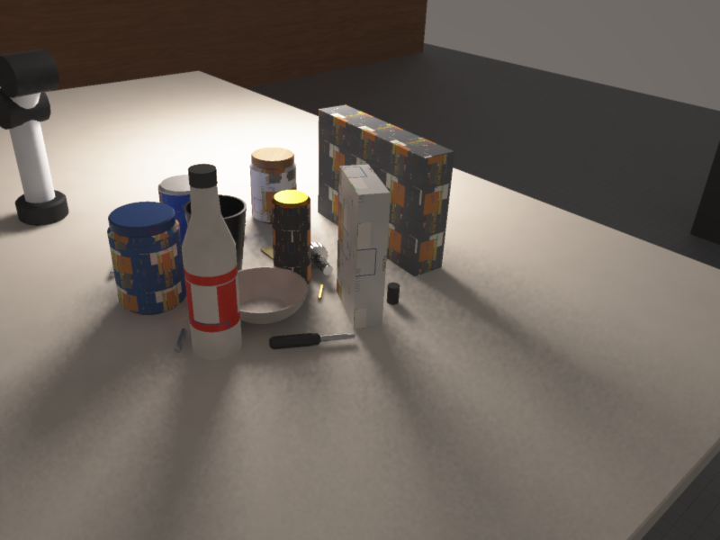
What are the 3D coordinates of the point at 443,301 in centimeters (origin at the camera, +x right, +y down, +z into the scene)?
(11.7, 4.5, 91.5)

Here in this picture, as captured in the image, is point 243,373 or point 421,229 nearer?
point 243,373

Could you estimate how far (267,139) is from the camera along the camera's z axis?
150.2cm

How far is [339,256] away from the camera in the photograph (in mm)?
886

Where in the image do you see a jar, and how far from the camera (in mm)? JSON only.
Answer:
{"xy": [147, 257], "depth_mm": 813}

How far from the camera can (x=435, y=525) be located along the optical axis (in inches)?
23.06

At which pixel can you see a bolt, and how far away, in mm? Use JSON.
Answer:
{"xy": [319, 258], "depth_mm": 957}

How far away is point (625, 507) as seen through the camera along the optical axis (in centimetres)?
61.1

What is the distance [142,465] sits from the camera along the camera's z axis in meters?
0.633

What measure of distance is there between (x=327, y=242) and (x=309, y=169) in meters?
0.329

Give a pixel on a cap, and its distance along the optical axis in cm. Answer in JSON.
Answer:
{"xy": [392, 293], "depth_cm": 89.4}

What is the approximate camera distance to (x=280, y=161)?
1058 mm

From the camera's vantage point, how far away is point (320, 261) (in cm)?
95.1

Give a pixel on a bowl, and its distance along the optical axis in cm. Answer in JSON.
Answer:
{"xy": [269, 293], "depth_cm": 90.4}

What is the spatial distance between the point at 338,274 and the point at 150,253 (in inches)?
9.83

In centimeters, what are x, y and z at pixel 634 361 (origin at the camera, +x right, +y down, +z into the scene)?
(34.2, 11.4, 81.1)

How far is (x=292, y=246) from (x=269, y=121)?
0.819 meters

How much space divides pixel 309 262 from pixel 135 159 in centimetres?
62.6

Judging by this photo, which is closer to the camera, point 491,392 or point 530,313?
point 491,392

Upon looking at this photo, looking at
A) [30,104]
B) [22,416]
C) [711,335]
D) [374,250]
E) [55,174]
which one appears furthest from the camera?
[55,174]

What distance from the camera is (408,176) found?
36.27 inches
